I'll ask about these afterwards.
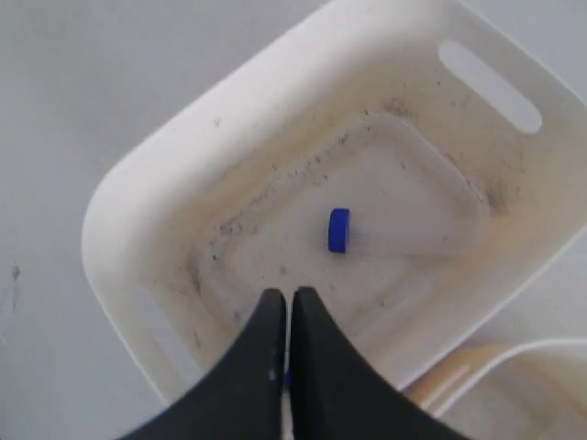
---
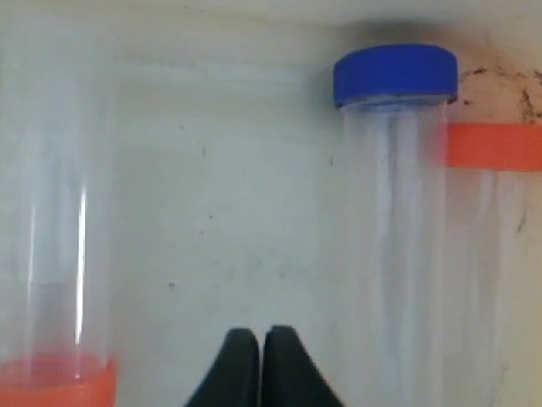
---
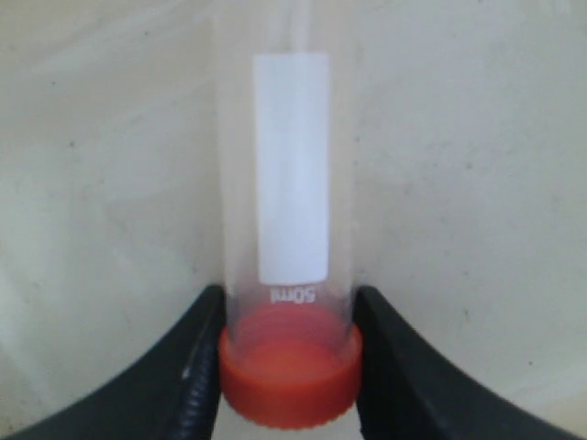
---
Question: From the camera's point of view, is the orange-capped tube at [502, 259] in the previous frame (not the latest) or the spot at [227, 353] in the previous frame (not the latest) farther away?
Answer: The orange-capped tube at [502, 259] in the previous frame (not the latest)

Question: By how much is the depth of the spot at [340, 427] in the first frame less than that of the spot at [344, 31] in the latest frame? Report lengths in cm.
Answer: 3.8 centimeters

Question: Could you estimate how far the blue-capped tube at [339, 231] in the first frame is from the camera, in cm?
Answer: 33.2 centimeters

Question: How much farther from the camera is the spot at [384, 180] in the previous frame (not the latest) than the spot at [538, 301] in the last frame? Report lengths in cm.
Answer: 6.8 centimeters

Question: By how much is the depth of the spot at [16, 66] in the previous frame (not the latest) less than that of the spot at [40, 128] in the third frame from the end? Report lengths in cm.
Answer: 25.2 centimeters

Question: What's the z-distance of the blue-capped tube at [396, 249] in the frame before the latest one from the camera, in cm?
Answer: 19.4 centimeters

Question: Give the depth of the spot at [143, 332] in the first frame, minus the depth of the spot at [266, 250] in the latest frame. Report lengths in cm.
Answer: 13.3 centimeters

